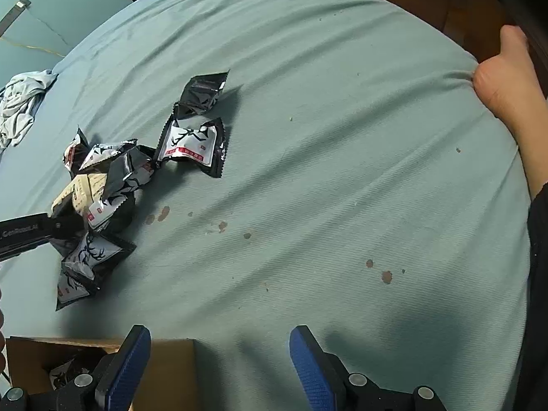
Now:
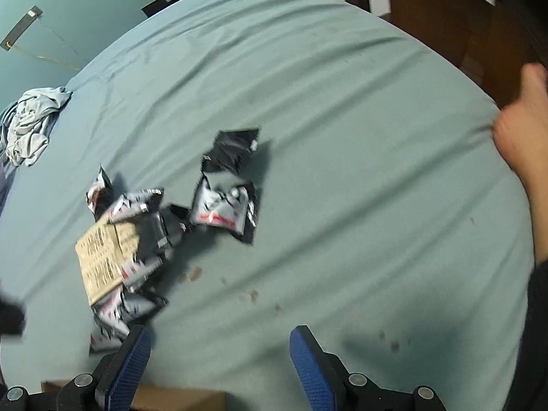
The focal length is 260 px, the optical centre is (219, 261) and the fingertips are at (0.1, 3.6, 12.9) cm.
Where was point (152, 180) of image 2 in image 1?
[126, 133]
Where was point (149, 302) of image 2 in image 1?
[116, 247]
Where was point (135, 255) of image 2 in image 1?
[103, 198]
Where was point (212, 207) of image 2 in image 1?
[179, 141]
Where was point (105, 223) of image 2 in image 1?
[78, 176]
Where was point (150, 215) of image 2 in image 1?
[119, 157]
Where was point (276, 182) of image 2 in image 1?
[246, 118]
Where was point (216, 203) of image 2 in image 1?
[183, 137]
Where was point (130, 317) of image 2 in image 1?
[95, 261]
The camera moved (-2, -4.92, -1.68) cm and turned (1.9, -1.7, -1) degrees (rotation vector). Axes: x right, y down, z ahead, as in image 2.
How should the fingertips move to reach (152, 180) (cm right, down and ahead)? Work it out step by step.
Same point in image 1: (126, 133)
Lens distortion: too large to triangulate
Estimated depth: about 28.8 cm
Right of the camera: about -7.9 cm
Down from the camera: about -9.5 cm
Offset = (right, down, depth) - fingertips = (-7.9, -9.5, 28.8) - (0.1, 3.6, 12.9) = (-8.0, -13.1, 15.9) cm
Would closing now pinch that exact spot? no
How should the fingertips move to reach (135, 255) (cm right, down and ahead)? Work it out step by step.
Same point in image 1: (103, 198)
Lens distortion: too large to triangulate
Estimated depth: about 23.3 cm
Right of the camera: about -7.9 cm
Down from the camera: about -0.5 cm
Offset = (right, down, depth) - fingertips = (-7.9, -0.5, 23.3) - (0.1, 3.6, 12.9) = (-8.0, -4.1, 10.4) cm
Would closing now pinch that exact spot? no
